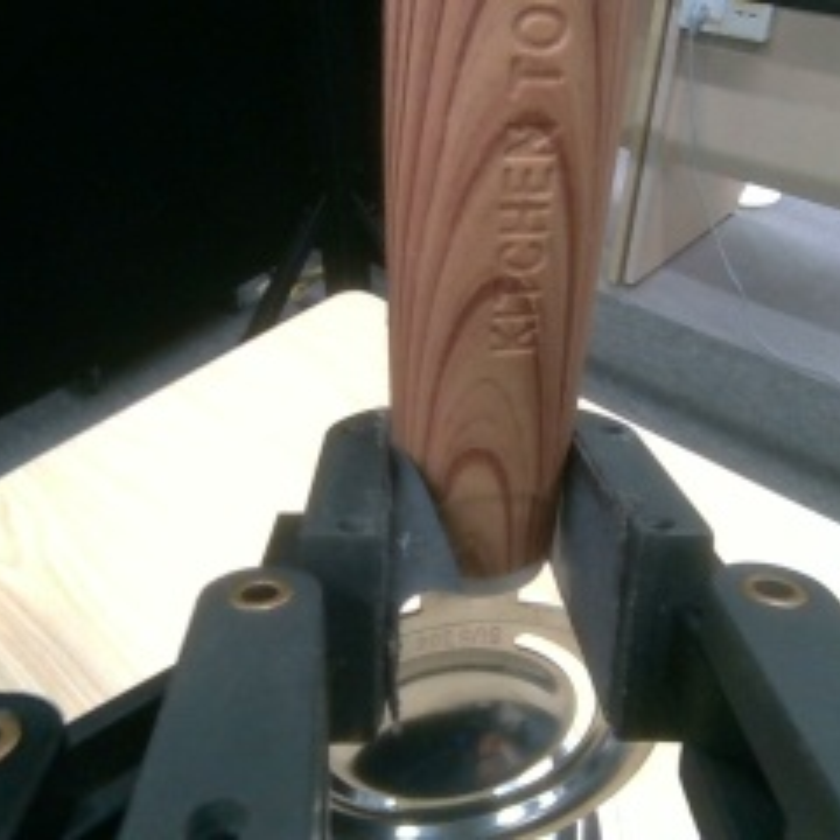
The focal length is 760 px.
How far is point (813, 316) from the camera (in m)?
1.753
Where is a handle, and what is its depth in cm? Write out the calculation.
Pixel: (502, 264)
Edges: (390, 288), (593, 288)
Apparent size = 593 − 390 = 203 px
Actual size ≈ 2.3 cm
Depth = focal length × actual size ÷ apparent size = 760 × 2.3 ÷ 203 = 8.6 cm
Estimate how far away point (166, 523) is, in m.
0.474
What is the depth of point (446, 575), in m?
0.095
